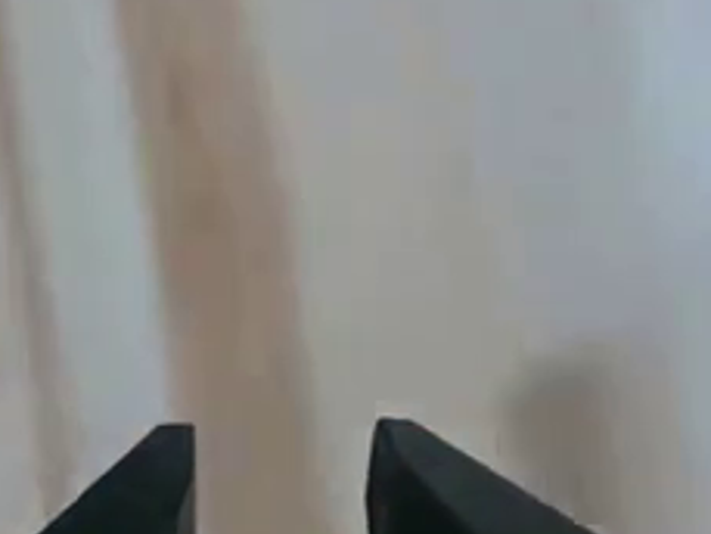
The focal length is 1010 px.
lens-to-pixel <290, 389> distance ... 282 mm.
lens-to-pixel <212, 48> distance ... 289 mm.
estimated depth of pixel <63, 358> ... 291 mm.
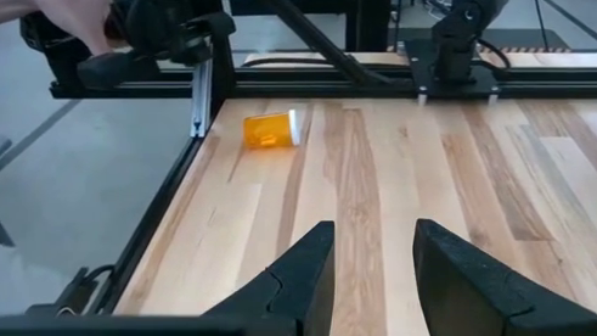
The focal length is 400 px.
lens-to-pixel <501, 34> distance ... 2843 mm.
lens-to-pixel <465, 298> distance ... 68 mm.
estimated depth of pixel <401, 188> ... 443 mm.
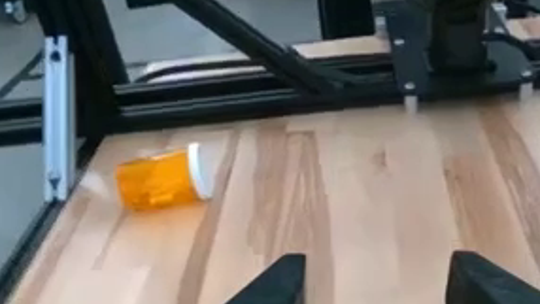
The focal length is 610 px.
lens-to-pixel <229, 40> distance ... 576 mm.
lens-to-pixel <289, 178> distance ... 513 mm.
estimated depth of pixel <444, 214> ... 436 mm.
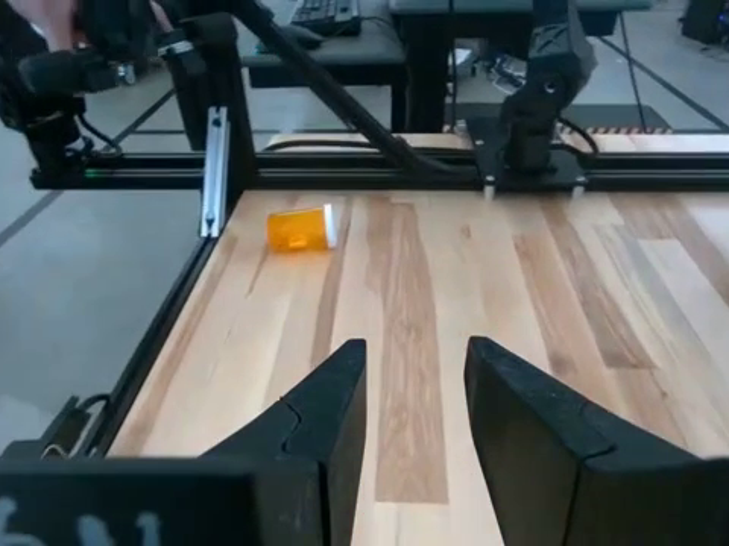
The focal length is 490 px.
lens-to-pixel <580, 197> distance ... 593 mm.
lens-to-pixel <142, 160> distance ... 670 mm.
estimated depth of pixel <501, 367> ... 88 mm.
